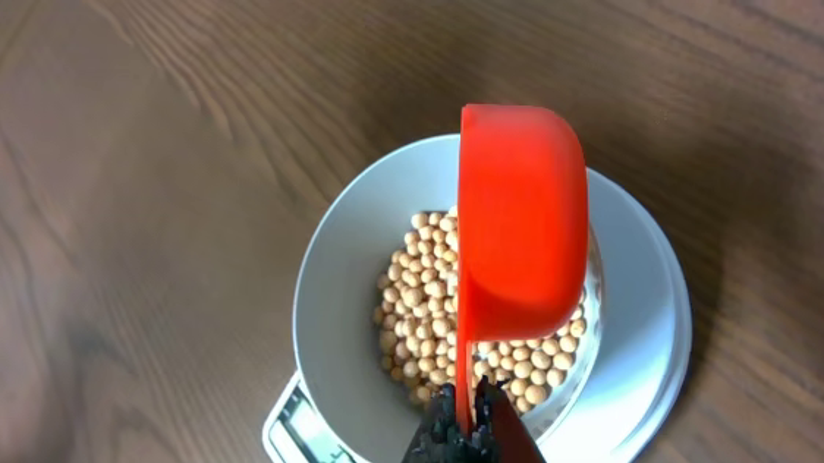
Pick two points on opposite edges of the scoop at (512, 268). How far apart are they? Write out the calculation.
Physical size ≈ 2.8 cm
Endpoints: (458, 268), (583, 269)
Size in pixels = sqrt((583 - 458)^2 + (269 - 268)^2) = 125 px
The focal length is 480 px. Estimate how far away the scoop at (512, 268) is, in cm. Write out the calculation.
Depth = focal length * physical size / size in pixels = 480 * 2.8 / 125 = 10.8 cm
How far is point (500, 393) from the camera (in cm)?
8.8
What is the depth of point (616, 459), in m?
0.181
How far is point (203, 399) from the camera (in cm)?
31.6
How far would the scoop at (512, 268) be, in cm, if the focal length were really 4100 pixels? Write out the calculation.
Depth = focal length * physical size / size in pixels = 4100 * 2.8 / 125 = 91.8 cm
